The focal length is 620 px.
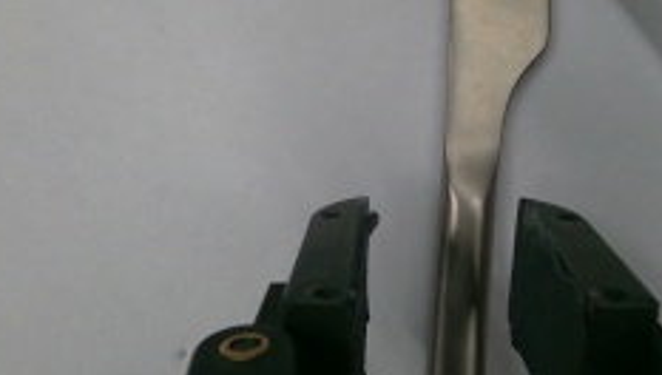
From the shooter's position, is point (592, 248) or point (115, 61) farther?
point (115, 61)

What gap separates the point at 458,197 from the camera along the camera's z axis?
12.1 centimetres

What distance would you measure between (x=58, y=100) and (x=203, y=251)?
4.4 cm

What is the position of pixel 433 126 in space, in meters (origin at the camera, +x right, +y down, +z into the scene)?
(0.021, -0.012, 0.124)

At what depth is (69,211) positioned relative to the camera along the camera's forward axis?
132 millimetres

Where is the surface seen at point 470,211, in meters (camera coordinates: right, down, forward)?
(0.028, 0.005, 0.121)

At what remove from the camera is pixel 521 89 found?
0.402ft

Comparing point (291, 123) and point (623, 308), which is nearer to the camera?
point (623, 308)

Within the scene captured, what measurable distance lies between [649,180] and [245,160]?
0.266 ft

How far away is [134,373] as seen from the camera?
0.128 metres

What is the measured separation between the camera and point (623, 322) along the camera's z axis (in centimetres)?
6.7

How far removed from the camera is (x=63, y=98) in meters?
0.133

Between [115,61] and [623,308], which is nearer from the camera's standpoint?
[623,308]

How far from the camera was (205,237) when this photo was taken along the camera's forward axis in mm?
128

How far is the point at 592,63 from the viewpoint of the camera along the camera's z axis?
4.76 inches

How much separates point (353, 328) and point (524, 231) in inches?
1.33

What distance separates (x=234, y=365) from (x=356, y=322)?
1.6 centimetres

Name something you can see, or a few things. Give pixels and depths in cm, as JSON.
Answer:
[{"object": "knife", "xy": [467, 214], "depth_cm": 12.1}]
